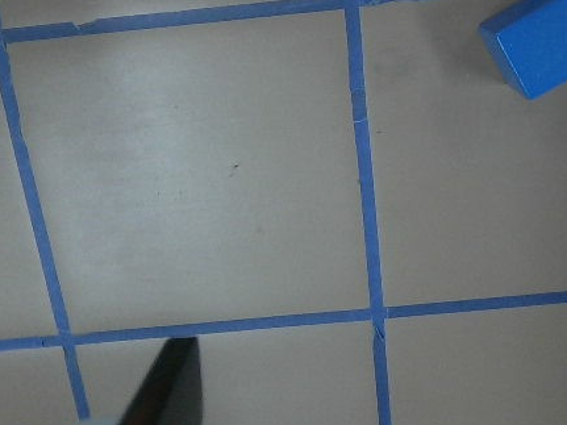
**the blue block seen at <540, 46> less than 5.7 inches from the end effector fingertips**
no

